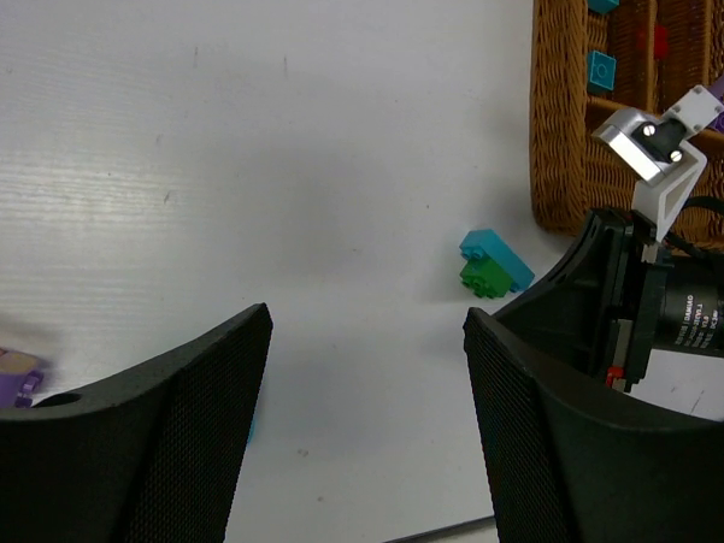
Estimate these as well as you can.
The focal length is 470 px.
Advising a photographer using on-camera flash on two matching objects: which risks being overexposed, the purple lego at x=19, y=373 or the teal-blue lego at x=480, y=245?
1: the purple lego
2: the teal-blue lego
1
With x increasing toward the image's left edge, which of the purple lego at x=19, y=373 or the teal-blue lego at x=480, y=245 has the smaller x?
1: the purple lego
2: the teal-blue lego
2
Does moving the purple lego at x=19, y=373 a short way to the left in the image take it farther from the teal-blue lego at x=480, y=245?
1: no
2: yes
2
